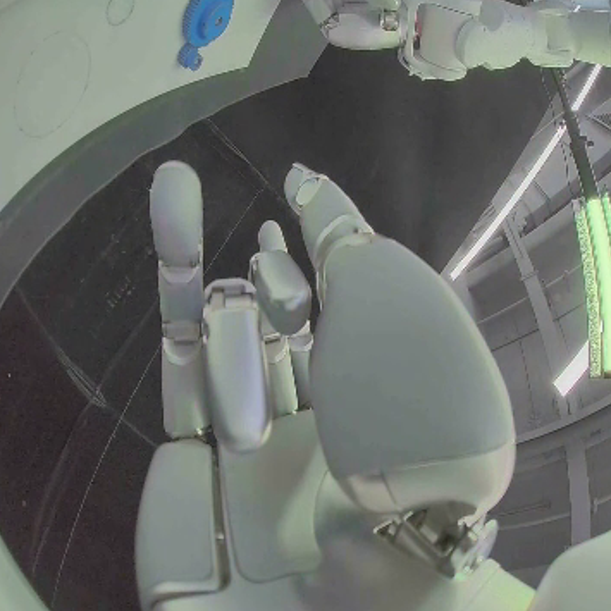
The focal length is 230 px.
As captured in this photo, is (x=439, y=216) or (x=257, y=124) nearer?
(x=257, y=124)

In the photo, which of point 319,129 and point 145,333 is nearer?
point 145,333

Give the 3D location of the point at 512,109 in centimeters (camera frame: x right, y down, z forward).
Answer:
(107.9, -81.4, 71.2)

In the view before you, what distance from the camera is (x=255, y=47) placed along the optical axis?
27.0cm

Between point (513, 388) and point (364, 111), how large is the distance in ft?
8.59

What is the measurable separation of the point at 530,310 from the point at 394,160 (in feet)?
8.02

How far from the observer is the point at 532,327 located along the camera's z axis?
185.6cm

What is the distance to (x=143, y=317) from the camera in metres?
0.61

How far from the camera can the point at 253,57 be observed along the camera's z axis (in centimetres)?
29.4

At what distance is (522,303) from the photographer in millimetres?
1944

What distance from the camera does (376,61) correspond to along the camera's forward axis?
2.301 ft

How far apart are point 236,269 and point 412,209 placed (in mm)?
883

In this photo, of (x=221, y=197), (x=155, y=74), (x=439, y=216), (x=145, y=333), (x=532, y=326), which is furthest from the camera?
(x=532, y=326)

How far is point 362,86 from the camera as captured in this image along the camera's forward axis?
0.77 meters

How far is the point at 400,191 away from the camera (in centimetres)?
101.6

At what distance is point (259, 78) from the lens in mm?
371

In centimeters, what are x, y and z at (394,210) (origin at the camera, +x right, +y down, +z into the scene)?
(45.2, -38.3, 107.1)

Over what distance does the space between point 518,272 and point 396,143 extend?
2355 mm

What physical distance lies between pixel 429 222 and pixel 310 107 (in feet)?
2.55

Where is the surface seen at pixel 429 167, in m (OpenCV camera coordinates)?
(0.601, -0.536, 0.939)

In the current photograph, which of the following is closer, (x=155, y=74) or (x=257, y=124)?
(x=155, y=74)

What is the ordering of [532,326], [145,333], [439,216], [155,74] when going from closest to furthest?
[155,74] < [145,333] < [439,216] < [532,326]

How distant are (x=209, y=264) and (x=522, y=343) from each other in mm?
3074
